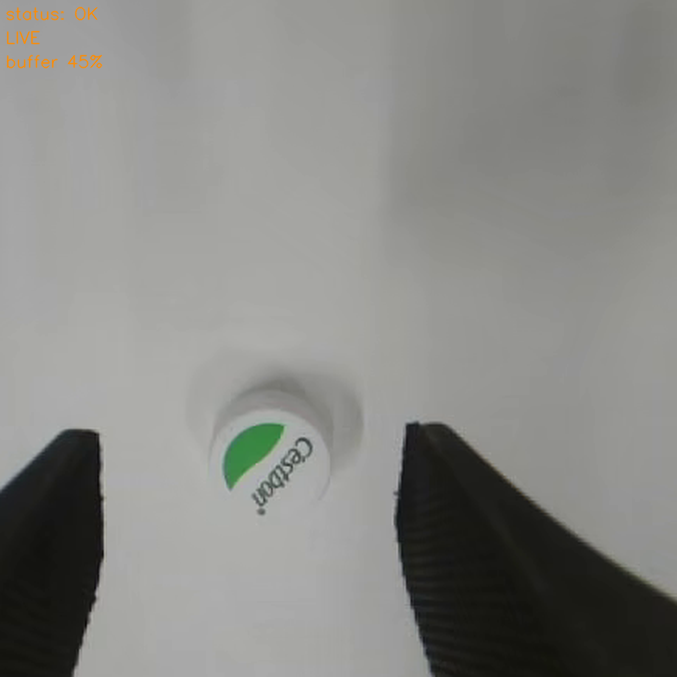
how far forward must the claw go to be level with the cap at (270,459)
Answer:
approximately 2.7 inches
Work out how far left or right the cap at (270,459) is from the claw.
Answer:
right: 0.2 inches
